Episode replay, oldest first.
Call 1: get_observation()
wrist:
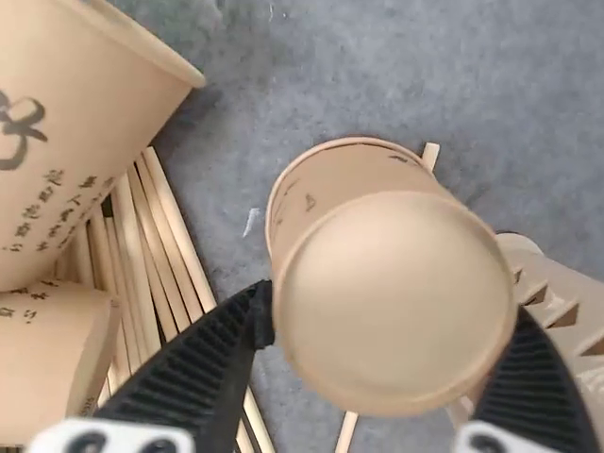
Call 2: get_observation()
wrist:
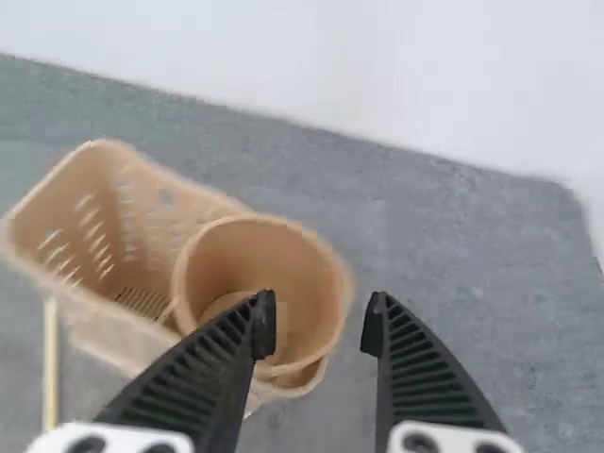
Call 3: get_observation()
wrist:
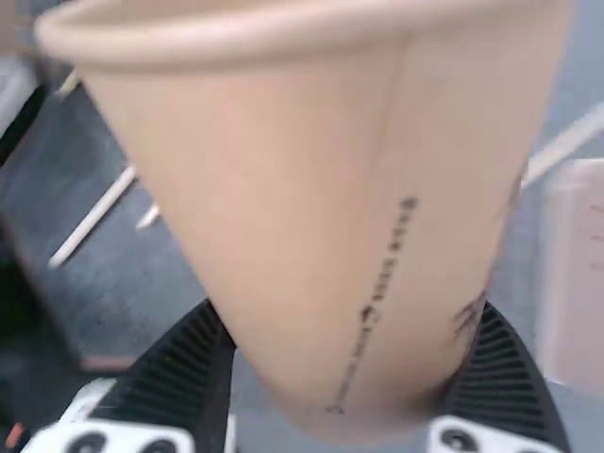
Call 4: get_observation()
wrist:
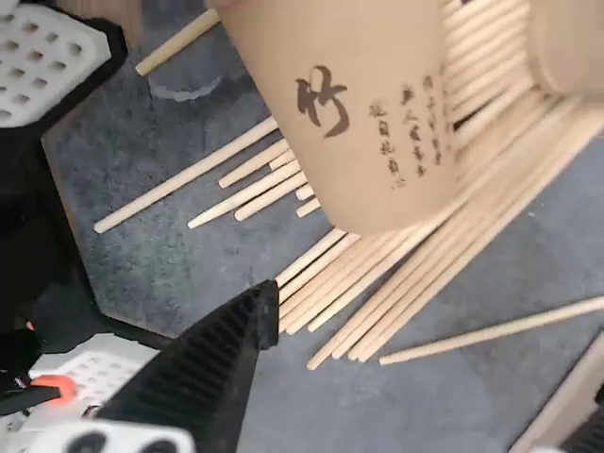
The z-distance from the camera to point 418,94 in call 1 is 17.4cm.
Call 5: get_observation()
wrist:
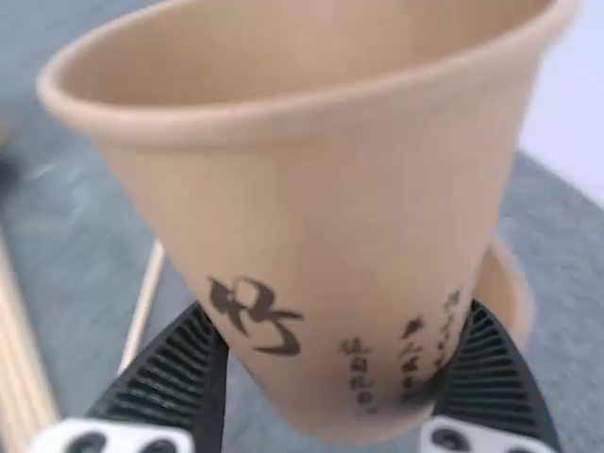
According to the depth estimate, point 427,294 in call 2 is 41.7cm from the camera.
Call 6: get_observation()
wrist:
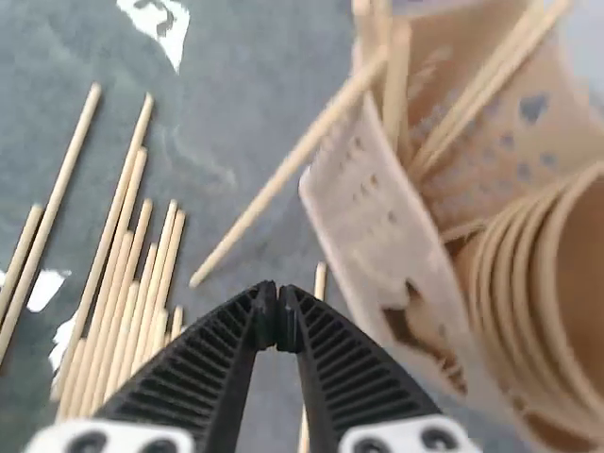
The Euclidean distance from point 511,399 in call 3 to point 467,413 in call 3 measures 0.9cm.
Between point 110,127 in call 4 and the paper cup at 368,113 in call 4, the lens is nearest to the paper cup at 368,113 in call 4.
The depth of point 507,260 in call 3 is 25.8cm.
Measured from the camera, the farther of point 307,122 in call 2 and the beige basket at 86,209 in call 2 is point 307,122 in call 2.
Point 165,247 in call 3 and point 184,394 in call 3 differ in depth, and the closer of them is point 184,394 in call 3.
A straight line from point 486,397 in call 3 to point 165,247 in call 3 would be 18.1cm long.
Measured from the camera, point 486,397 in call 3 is 8.3cm away.
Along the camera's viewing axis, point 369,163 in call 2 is 48.0cm out.
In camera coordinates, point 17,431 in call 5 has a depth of 23.6cm.
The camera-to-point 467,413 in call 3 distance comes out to 8.0cm.
